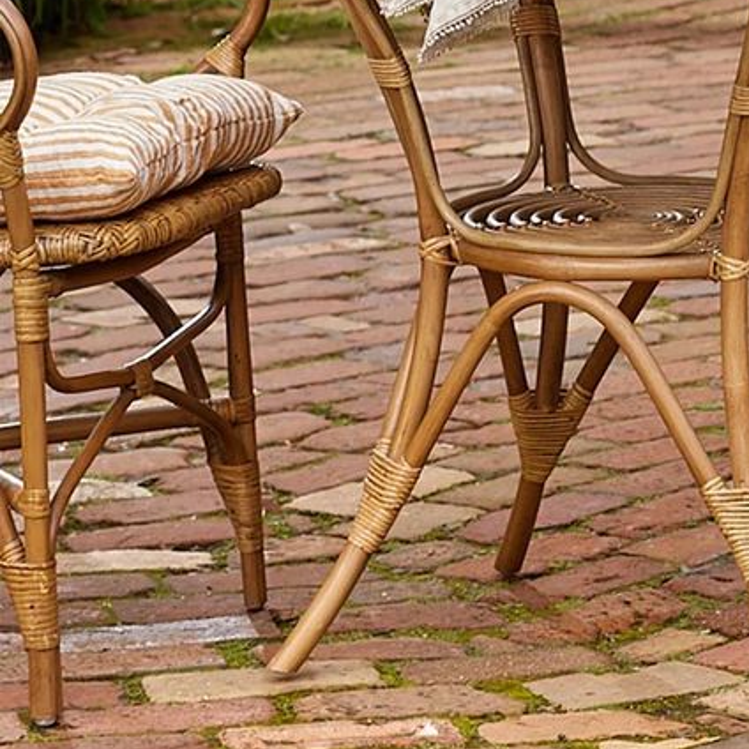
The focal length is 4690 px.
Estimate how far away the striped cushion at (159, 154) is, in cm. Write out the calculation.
Endpoints: (17, 131), (300, 117)
True size ~ 31.3 cm
Apparent size = sqrt((300 - 17)**2 + (131 - 117)**2) = 283 px
Distance = focal length * true size / apparent size = 4690 * 31.3 / 283 = 518.7 cm
